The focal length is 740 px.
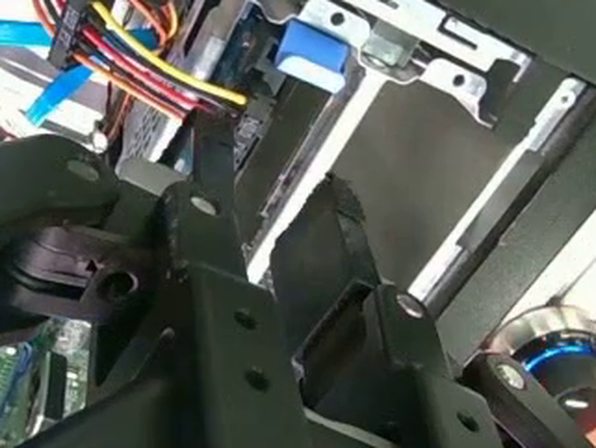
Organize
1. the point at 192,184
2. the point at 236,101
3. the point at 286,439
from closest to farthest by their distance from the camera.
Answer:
the point at 286,439 → the point at 192,184 → the point at 236,101

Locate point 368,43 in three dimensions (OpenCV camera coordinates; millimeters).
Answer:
(17, -43, 181)

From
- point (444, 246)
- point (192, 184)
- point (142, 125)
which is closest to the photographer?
point (192, 184)

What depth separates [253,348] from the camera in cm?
8.5

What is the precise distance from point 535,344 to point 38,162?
397 mm

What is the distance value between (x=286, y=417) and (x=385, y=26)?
123mm

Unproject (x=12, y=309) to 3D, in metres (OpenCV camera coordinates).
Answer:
(-0.039, 0.012, 0.098)

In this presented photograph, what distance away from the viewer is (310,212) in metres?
0.151

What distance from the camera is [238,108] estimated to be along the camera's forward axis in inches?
6.99

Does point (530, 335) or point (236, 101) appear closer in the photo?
point (236, 101)

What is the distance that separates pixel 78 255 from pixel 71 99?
0.250 metres

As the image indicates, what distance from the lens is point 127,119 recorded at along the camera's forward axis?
259 millimetres

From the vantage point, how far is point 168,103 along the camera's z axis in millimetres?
177

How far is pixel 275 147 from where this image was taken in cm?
19.4

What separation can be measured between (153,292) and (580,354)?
0.389m

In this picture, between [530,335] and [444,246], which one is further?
[530,335]

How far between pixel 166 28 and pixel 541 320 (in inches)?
12.31

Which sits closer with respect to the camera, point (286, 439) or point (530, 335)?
point (286, 439)

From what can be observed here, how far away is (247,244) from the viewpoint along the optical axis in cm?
20.9

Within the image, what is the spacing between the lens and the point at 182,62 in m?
0.214

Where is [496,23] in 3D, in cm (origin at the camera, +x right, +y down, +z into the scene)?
(4.3, -4.3, 16.5)

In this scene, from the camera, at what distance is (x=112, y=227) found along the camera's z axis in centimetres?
11.4
